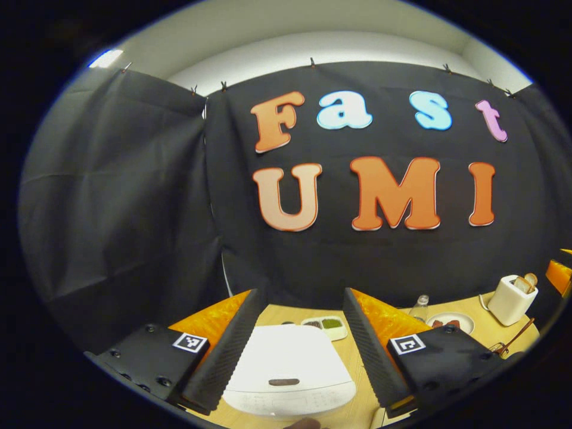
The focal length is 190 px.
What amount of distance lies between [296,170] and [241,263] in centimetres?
63.1

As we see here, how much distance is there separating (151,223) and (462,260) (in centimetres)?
129.1

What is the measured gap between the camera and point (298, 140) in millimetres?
782

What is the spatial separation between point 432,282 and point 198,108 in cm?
167.2

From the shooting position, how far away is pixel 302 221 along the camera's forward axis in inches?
31.07

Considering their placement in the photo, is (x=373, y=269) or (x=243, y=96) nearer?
(x=373, y=269)

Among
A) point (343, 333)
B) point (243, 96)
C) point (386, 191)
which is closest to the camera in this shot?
point (343, 333)

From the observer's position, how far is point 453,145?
496 mm

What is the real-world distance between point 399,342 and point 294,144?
0.847 metres

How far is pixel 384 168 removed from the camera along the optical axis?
618mm

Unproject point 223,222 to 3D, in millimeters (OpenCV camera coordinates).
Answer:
(-344, 49, 1011)

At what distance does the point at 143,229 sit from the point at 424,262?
3.679 feet

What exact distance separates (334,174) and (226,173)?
1.919ft

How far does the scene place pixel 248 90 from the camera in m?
0.910

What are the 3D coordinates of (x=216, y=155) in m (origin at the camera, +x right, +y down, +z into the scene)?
(-0.401, -0.382, 0.992)

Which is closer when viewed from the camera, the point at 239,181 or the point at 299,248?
the point at 299,248

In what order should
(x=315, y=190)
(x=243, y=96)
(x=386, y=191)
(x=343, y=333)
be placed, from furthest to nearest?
(x=243, y=96)
(x=315, y=190)
(x=386, y=191)
(x=343, y=333)

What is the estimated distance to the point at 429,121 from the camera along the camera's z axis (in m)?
0.527

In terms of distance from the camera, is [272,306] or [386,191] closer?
[386,191]

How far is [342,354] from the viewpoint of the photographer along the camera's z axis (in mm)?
396

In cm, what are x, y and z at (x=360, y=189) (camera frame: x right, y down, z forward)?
(27.6, -10.8, 66.2)

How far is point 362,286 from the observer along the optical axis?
697mm

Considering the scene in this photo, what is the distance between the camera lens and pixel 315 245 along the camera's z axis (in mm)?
776
